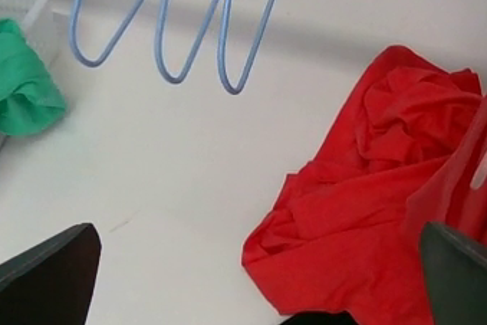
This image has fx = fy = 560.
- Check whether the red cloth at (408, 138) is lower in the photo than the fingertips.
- no
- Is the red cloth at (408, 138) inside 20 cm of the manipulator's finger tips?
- no
